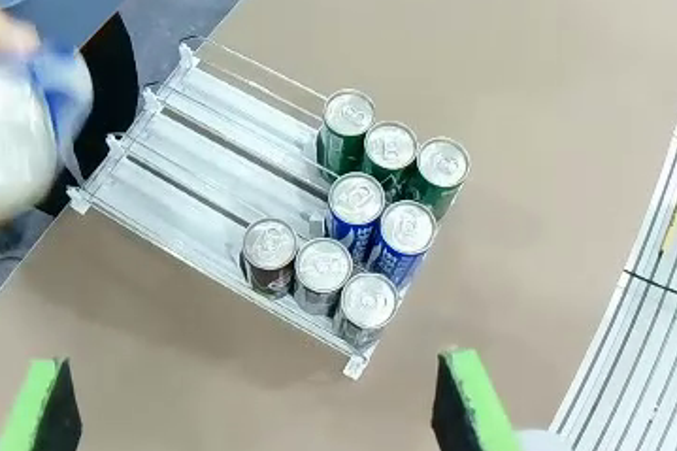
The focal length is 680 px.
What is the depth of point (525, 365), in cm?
67.4
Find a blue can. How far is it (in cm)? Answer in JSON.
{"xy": [408, 225], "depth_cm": 60.1}
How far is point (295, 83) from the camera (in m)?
0.83
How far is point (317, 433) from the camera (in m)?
0.66
